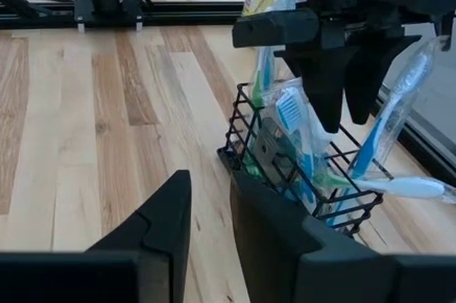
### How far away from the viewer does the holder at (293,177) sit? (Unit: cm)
28.2

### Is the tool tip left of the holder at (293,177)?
yes

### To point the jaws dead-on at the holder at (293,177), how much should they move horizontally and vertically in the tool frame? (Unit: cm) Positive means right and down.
(8.5, 8.3)

